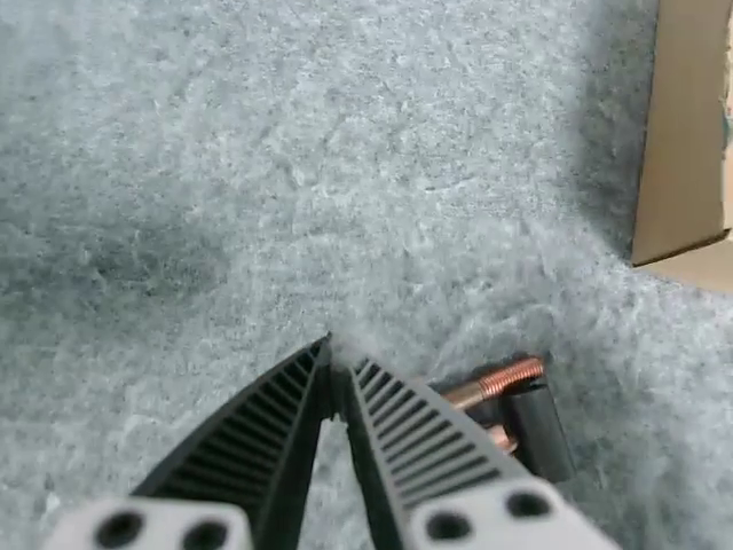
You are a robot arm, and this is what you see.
How far is the spot at x=302, y=52 to the spot at x=617, y=269?
Options: 2 in | 3 in | 13 in | 7 in
7 in
Which is nearer to the camera, would you say: the spot at x=373, y=424 or the spot at x=617, y=269?
Options: the spot at x=373, y=424 | the spot at x=617, y=269
the spot at x=373, y=424
How far off is the spot at x=97, y=117 from the spot at x=529, y=130?
Options: 7 in | 4 in
7 in
Determine the distance from the spot at x=491, y=16 to the spot at x=373, y=424.
Options: 4 in | 9 in
9 in
Judge whether the spot at x=491, y=16 lies more than 13 in away from the camera.
Options: No | Yes
No
Estimate depth: the spot at x=97, y=117.
Options: 4 in | 8 in | 2 in
8 in
How far off is the spot at x=302, y=52 from whoever took this picture?
Options: 15 in | 9 in
9 in
